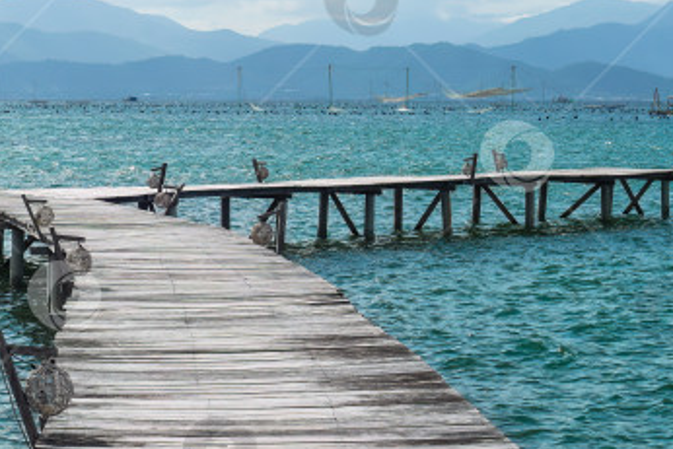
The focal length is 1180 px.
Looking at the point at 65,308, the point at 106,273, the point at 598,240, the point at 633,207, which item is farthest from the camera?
the point at 633,207

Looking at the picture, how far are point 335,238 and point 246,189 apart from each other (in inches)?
198

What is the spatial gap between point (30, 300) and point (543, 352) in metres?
8.70

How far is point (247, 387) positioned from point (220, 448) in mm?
1670

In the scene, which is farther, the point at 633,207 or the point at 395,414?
the point at 633,207

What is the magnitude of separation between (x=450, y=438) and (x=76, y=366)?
3517mm

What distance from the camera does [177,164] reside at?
2952 inches

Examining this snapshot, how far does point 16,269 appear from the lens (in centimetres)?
2264

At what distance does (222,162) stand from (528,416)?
63123mm

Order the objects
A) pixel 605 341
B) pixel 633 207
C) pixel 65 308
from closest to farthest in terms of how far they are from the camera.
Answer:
1. pixel 65 308
2. pixel 605 341
3. pixel 633 207

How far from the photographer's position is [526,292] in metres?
24.9

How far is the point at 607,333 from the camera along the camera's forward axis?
20.6 meters

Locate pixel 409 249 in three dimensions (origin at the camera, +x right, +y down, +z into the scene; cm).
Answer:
(189, 67, 3191)

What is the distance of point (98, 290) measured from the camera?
13977 millimetres

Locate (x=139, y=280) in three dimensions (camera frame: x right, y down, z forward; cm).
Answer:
(-252, 73, 1486)

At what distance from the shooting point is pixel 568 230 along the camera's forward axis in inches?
1490

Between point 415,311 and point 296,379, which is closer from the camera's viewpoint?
point 296,379

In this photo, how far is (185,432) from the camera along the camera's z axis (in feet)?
27.3

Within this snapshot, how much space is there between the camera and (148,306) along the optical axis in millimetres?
13155

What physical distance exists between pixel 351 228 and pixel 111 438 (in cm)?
2580

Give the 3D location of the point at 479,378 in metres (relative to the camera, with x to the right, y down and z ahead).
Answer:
(1.94, 2.12, 16.79)

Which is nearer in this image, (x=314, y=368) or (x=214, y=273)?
(x=314, y=368)

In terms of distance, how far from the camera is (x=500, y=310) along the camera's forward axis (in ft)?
74.1
